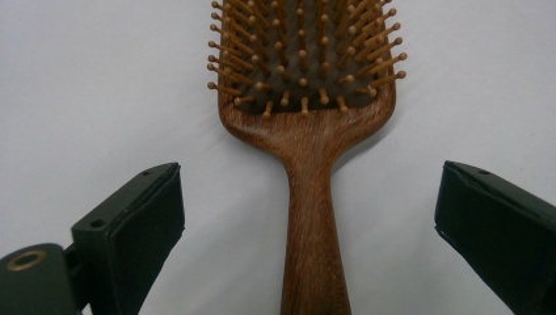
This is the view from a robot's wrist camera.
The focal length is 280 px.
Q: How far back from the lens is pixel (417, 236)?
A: 11.8cm.
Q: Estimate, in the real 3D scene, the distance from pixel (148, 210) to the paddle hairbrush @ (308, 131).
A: 7.2cm.
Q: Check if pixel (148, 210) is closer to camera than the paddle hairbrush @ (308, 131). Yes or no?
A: Yes.
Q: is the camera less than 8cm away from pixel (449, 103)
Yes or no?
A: No.
